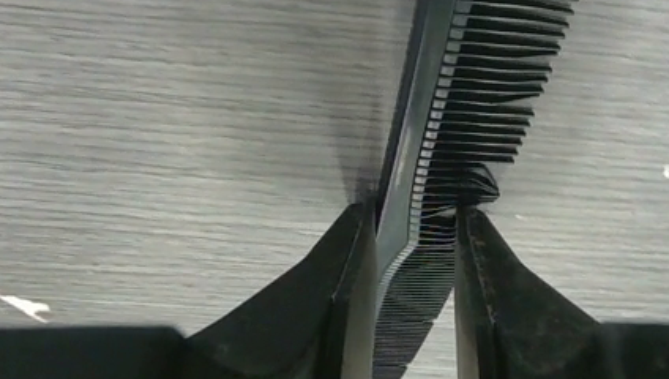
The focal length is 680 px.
Query: How far away from the viewer does the surface at (x=308, y=174) sit? Give it in cm. Just the number.
Result: 14.3
Query: Camera distance of the surface at (x=624, y=188)? Give it in cm. Just the number.
Result: 13.8
Query: How much farther from the camera is the surface at (x=431, y=359) than the surface at (x=231, y=228)? Give it in cm. Just the number.
Result: 4.3
Query: how far the surface at (x=352, y=217) from the surface at (x=597, y=275)
Give it in cm. Just the number.
Result: 6.9
Query: The surface at (x=352, y=217) vs the surface at (x=597, y=275), which is nearer the lens?
Result: surface at (x=352, y=217)
Query: At what distance from the camera does the surface at (x=619, y=78) appear? Give it in cm. Just the number.
Result: 11.5
Query: So how far is the surface at (x=431, y=359) from the surface at (x=308, y=174)? Give it in cm. Just the number.
Result: 8.7
